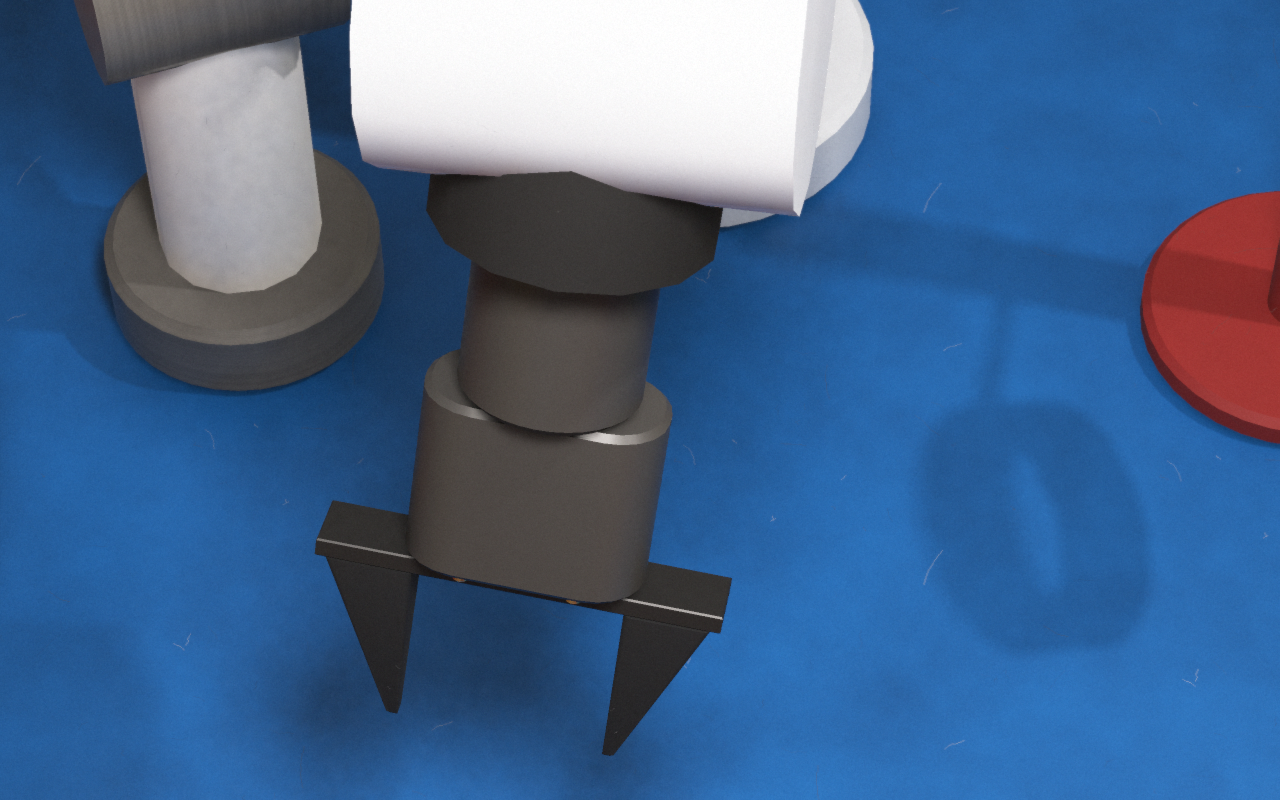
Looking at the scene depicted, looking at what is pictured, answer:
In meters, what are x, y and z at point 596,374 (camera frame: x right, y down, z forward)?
(-0.012, -0.007, 0.986)

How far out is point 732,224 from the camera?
137.3 centimetres

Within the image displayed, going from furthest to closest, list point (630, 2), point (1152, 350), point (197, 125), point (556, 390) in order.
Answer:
point (1152, 350) → point (197, 125) → point (556, 390) → point (630, 2)

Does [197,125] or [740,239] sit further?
[740,239]

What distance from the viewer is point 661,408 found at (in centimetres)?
101.7

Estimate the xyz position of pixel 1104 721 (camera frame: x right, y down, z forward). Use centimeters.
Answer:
(16.3, 11.3, 123.3)

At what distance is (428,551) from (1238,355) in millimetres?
409

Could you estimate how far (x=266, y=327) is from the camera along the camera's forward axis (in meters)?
1.304

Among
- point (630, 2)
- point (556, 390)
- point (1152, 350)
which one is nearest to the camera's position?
point (630, 2)

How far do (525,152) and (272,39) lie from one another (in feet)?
1.014

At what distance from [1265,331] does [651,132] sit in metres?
0.475

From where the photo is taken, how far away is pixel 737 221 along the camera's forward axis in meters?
1.372

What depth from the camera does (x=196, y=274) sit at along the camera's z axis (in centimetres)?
131.1

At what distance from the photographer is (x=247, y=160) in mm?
1260

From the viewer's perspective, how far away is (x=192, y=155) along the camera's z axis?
1.257 m

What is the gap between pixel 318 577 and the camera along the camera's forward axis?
1.275 metres

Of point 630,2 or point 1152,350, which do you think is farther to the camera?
point 1152,350

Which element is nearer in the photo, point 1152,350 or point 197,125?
point 197,125

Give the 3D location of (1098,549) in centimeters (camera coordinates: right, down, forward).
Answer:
(16.7, 5.4, 127.9)

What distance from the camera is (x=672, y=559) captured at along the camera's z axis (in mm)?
1279

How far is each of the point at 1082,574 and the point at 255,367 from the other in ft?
1.036

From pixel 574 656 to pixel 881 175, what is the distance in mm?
258

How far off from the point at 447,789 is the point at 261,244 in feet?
0.721
